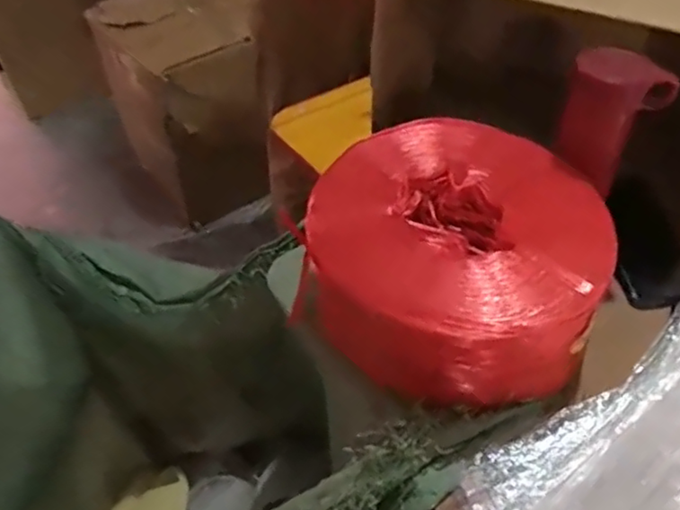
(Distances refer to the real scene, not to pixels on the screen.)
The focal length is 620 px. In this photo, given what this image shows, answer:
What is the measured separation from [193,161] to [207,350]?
28.44 inches

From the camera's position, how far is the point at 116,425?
101.2 cm

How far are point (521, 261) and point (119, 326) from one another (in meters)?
0.584

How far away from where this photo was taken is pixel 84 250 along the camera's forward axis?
33.71 inches

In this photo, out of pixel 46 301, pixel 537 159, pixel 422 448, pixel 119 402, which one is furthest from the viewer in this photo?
pixel 119 402

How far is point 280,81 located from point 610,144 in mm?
668

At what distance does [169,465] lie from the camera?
3.657 ft

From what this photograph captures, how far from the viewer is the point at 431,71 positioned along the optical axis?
0.894 m

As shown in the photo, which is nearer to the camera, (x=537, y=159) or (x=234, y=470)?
(x=537, y=159)

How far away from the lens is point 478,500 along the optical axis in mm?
493

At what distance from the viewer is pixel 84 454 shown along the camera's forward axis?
1017 millimetres

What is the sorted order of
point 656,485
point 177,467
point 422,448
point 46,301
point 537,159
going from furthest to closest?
point 177,467 → point 46,301 → point 537,159 → point 422,448 → point 656,485

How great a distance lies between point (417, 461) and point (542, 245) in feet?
0.705

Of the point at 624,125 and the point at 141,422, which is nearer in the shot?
the point at 624,125

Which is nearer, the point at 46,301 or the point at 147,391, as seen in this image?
the point at 46,301

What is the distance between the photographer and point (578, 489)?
17.87 inches

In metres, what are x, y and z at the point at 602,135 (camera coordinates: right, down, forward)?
(0.245, -0.112, 0.576)

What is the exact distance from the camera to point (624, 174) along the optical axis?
2.312 feet

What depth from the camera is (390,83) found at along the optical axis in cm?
75.6

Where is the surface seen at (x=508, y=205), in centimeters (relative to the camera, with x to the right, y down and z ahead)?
(15.8, -4.7, 57.7)

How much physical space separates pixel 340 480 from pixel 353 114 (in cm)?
61.3

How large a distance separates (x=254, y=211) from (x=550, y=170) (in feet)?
4.331

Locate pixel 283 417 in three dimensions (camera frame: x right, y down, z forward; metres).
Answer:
(-0.104, 0.298, 1.137)
